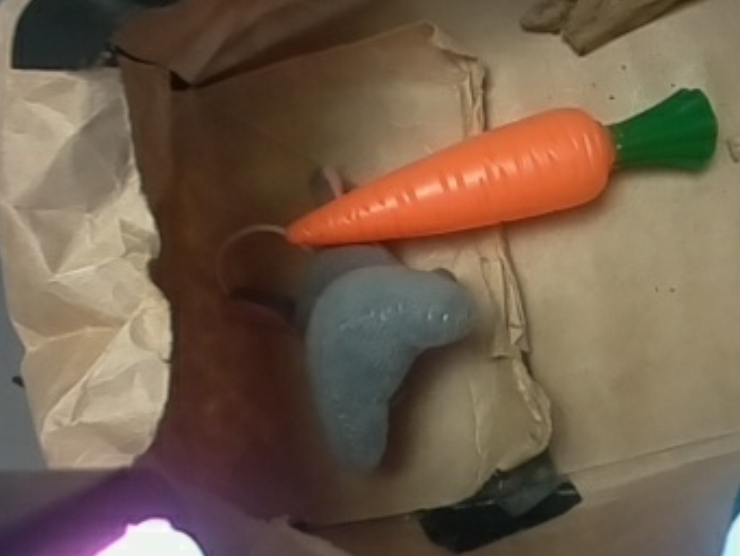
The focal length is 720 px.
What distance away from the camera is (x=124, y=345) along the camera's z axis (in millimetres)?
132

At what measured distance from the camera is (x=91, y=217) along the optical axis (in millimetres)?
137

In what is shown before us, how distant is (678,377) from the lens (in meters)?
0.213

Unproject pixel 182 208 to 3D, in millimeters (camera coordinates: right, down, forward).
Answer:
(-60, -22, 233)

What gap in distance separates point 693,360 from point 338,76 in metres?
0.142

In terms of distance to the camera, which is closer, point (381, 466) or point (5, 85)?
point (5, 85)

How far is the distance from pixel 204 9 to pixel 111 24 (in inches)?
3.13

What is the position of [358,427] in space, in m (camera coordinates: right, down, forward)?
(-0.003, 0.039, 0.188)

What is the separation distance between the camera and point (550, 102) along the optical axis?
219mm

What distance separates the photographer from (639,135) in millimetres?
197

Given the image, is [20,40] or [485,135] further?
[485,135]

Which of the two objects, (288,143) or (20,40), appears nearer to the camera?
(20,40)

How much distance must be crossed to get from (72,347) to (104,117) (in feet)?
0.142

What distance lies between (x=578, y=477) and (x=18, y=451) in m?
0.270

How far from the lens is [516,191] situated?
0.198m

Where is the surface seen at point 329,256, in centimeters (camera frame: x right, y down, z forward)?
(-1.2, -0.6, 21.3)

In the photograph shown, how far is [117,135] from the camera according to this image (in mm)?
138

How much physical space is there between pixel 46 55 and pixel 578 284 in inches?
6.17

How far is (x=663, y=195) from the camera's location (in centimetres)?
21.2

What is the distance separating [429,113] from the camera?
0.222 metres

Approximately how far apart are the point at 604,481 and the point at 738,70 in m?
0.134
